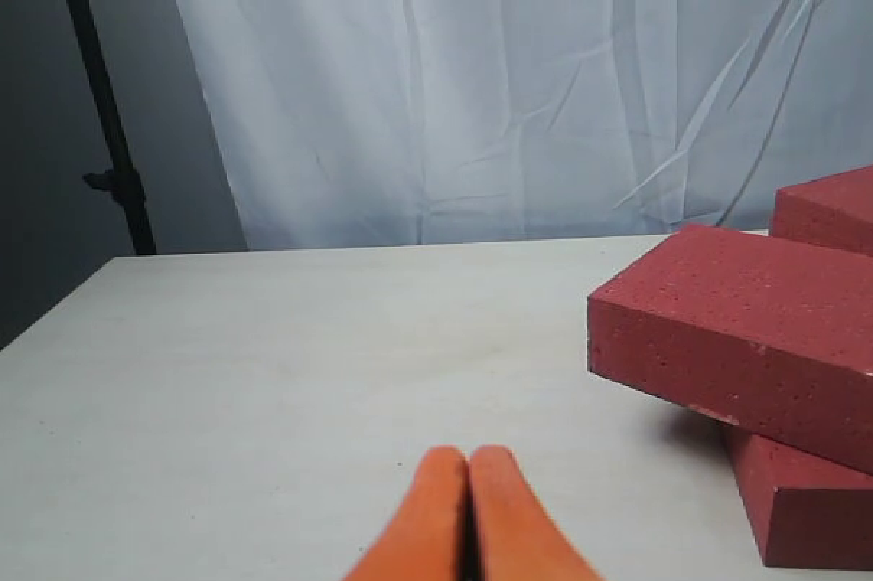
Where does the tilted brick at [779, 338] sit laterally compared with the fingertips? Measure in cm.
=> 13.7 centimetres right
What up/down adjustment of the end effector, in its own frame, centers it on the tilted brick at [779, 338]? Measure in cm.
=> 4.7 centimetres down
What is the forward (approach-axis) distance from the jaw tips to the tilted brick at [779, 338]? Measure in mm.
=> ~186 millimetres
